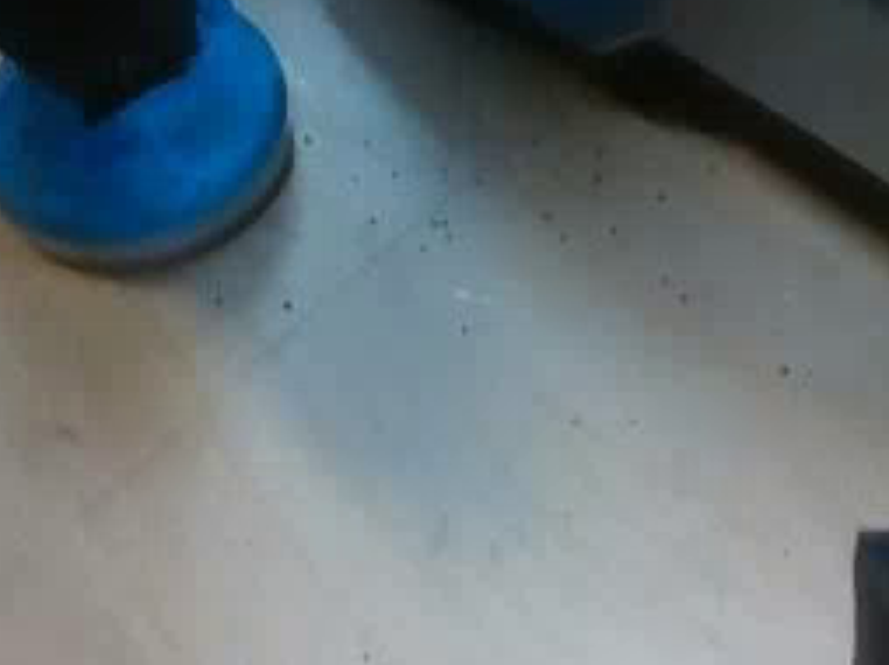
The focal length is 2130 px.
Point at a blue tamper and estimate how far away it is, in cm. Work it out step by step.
Pixel: (145, 162)
Opposite edges: (0, 211), (282, 62)
Span in pixels = √((282 - 0)² + (211 - 62)²) = 319 px
Real span ≈ 5.0 cm
Distance = focal length · real span / span in pixels = 2130 · 5.0 / 319 = 33.4 cm
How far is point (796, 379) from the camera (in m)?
0.301
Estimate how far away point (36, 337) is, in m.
0.332
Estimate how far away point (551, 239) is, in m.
0.324
